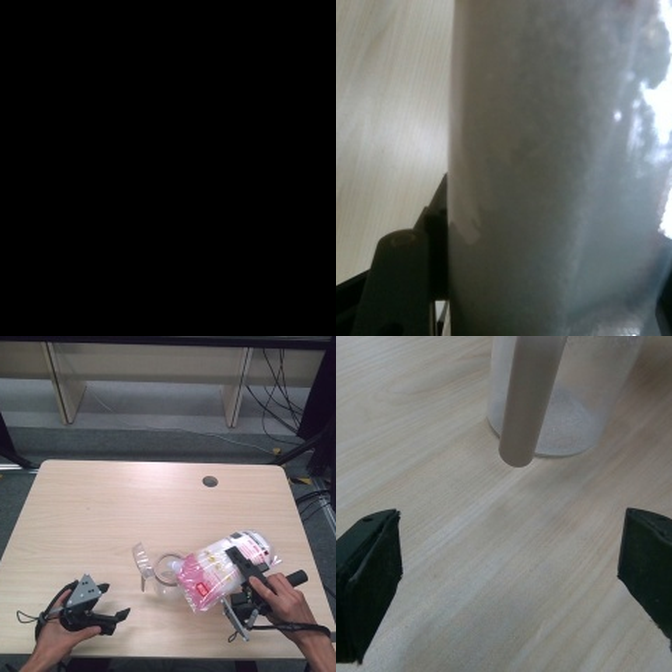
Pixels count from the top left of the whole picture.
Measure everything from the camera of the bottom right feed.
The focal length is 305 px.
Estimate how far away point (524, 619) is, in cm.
13.0
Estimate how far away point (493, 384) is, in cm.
18.5
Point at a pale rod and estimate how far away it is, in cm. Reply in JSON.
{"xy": [527, 405], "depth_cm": 12.7}
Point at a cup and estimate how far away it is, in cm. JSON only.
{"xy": [581, 405], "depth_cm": 16.1}
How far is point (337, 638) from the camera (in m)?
0.065
